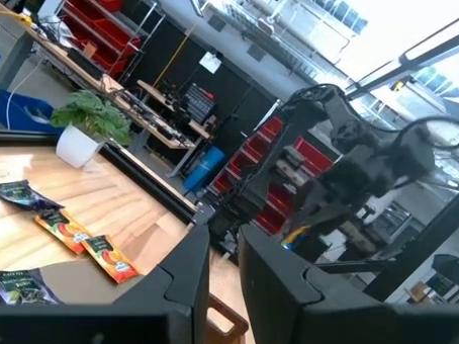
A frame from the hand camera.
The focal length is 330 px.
Query: Is 20 cm more than the distance from the fingertips to the dark sachet @ (15, 192)? Yes or no?
Result: no
